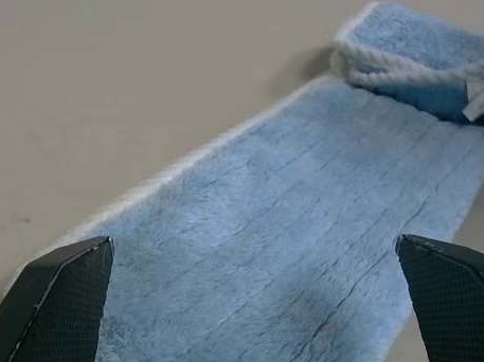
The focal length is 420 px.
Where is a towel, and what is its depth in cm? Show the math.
Pixel: (282, 256)
Endpoints: (126, 198), (388, 347)
Size in the image = √((388 - 126)² + (347 - 198)²) = 301 px
Actual size ≈ 10.1 cm
Distance = focal length × actual size / size in the image = 420 × 10.1 / 301 = 14.1 cm
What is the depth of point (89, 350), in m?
0.086
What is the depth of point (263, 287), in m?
0.133
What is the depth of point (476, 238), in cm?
16.9
